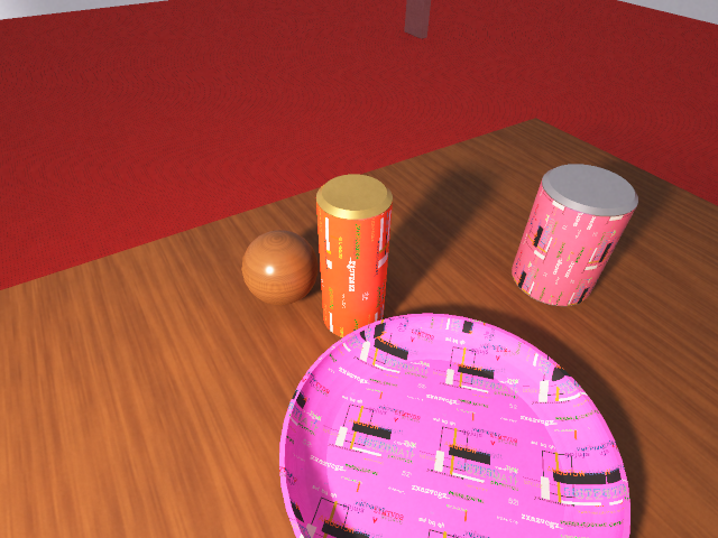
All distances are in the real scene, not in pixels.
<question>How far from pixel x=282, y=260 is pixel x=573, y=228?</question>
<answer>23.4 centimeters.</answer>
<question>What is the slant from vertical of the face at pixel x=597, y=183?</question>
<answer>90 degrees.</answer>
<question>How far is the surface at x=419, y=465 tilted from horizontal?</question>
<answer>0 degrees.</answer>
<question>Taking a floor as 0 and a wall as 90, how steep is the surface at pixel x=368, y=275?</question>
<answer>90 degrees.</answer>
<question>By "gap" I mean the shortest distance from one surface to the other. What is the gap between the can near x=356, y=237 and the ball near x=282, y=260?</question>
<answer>1.2 centimeters.</answer>
